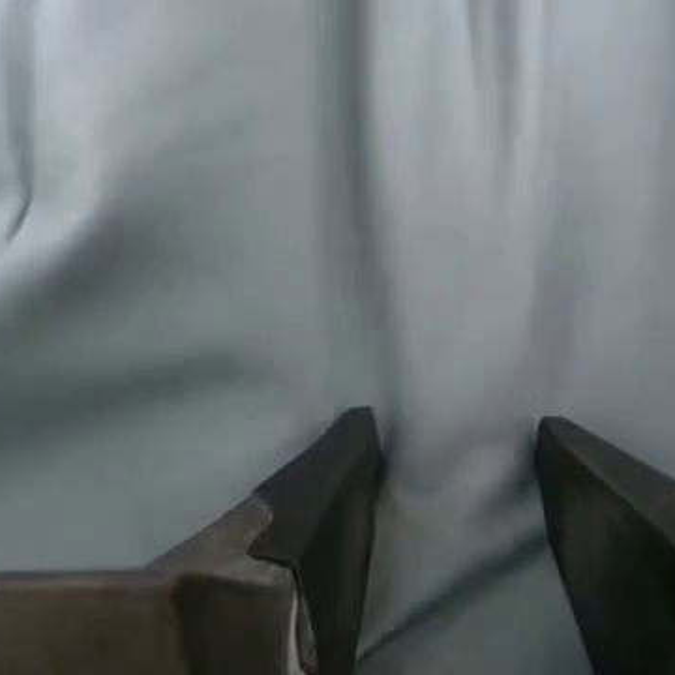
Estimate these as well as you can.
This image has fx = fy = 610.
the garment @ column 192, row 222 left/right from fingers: 4.9 centimetres left
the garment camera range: 11.5 centimetres
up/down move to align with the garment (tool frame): 3.8 centimetres up
